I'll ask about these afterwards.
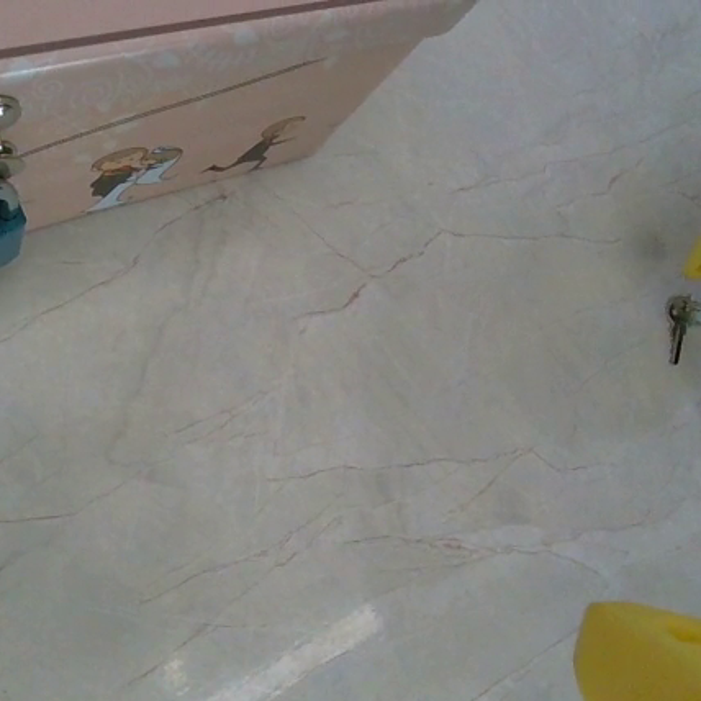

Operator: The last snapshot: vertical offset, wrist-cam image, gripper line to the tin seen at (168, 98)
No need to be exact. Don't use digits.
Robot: Up: seven centimetres
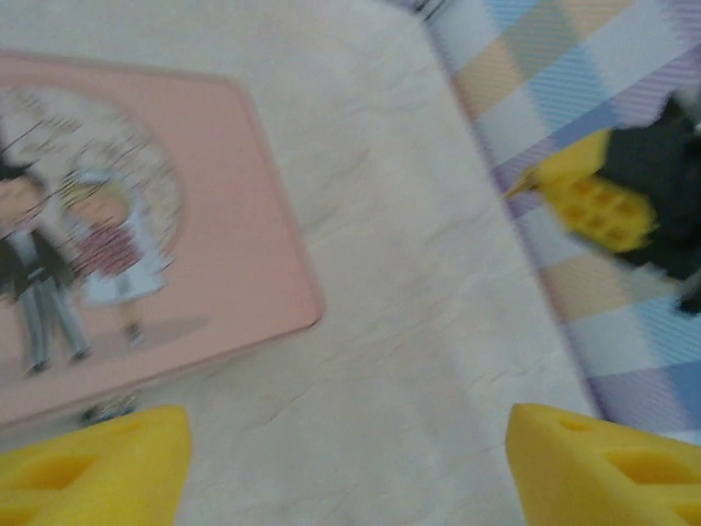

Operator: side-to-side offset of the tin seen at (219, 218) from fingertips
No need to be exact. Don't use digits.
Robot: Left: seven centimetres
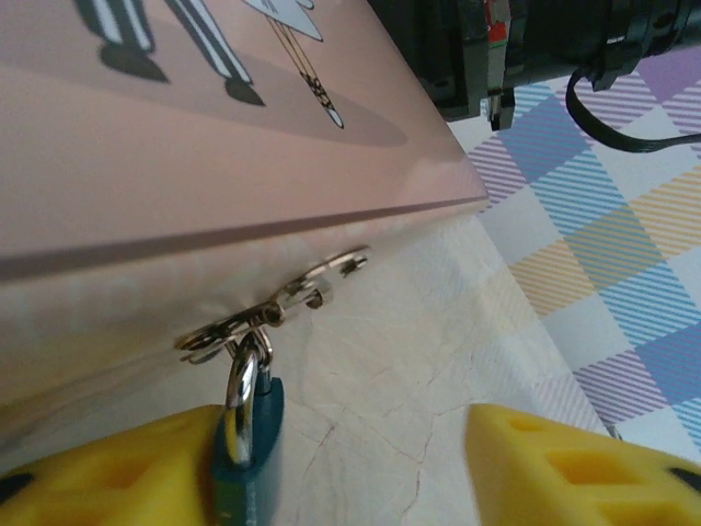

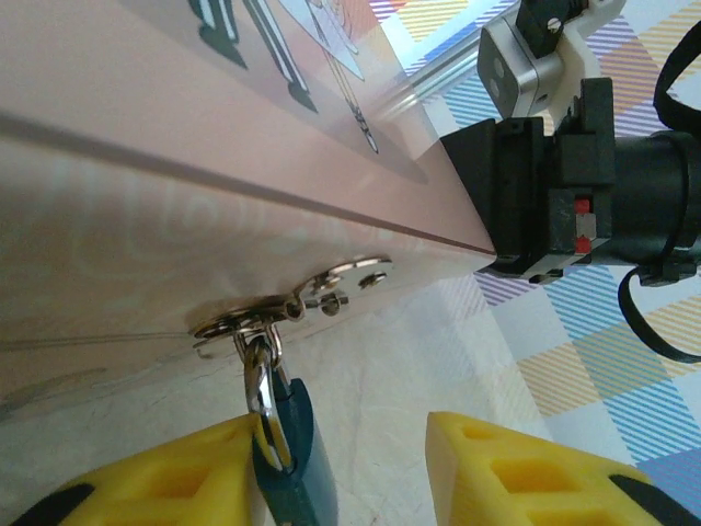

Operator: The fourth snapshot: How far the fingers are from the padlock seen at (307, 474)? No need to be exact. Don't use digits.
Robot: Two centimetres
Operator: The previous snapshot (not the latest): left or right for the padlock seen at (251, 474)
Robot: Left
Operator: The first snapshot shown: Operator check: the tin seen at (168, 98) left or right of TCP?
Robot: Left
